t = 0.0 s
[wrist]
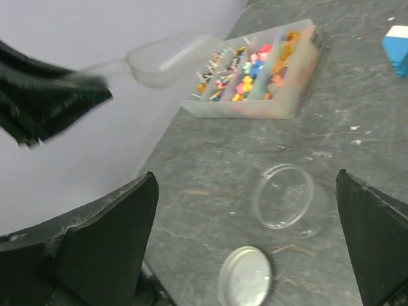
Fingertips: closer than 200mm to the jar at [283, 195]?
No.

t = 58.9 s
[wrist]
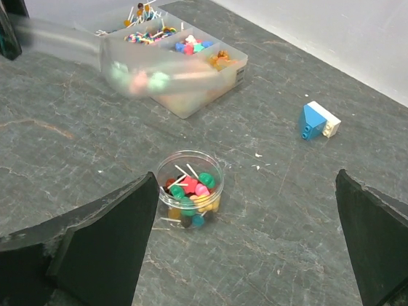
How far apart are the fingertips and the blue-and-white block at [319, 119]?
Roughly 402mm.

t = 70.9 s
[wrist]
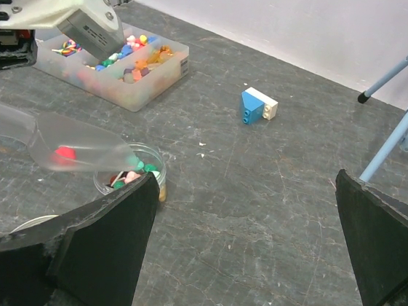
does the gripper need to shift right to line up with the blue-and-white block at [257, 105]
Yes.

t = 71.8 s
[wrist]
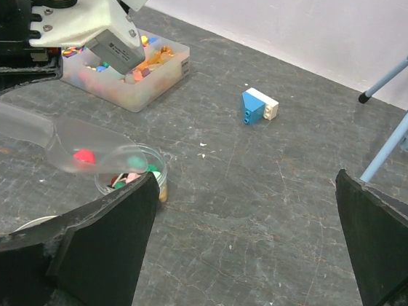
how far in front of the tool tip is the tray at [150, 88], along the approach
Roughly 340mm.

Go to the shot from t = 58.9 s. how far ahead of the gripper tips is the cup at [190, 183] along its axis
Roughly 136mm.

